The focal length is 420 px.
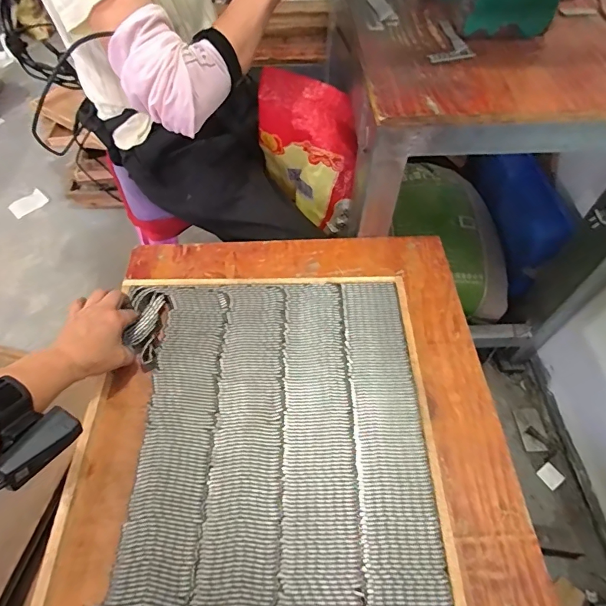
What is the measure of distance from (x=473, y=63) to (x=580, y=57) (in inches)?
5.95

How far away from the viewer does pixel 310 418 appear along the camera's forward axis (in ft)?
1.628

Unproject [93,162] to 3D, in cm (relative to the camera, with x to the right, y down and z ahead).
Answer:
(-65.3, -43.8, 126.6)

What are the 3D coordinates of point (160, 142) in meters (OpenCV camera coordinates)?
(-0.249, -0.279, 0.709)

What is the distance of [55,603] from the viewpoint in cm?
40.2

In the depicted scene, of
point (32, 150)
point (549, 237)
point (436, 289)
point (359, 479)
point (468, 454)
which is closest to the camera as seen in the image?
point (359, 479)

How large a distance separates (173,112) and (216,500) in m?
0.458

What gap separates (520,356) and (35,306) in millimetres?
1358

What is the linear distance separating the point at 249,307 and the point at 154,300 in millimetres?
136

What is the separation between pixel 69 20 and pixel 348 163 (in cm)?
46.6

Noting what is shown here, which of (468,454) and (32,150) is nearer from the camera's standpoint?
(468,454)

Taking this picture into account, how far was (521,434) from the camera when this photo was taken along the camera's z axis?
1058 millimetres

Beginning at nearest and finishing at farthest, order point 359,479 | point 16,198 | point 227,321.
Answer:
point 359,479 < point 227,321 < point 16,198

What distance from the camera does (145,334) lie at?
55.3 centimetres

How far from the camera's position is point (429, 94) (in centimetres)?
53.5

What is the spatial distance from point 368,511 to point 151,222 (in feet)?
2.144

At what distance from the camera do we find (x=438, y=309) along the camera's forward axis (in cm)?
61.2

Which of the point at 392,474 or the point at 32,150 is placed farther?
the point at 32,150

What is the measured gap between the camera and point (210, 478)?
1.497 feet

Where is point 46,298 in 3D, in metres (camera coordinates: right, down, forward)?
(-0.765, -0.014, 1.223)

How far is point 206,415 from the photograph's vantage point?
49.4cm

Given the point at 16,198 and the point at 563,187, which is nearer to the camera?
the point at 563,187

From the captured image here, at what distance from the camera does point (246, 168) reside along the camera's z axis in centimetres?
76.4
